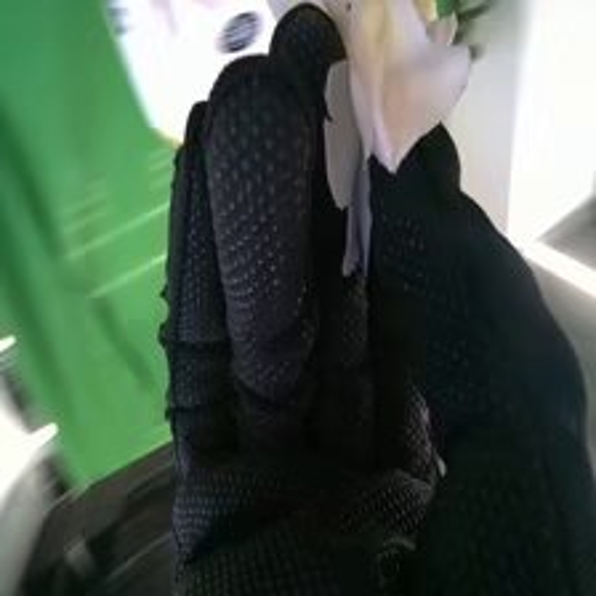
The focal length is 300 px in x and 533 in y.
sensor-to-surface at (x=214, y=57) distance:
0.677 m.
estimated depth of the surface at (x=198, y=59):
0.675 m.
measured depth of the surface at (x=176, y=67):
0.674 m.
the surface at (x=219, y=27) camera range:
0.654 m.
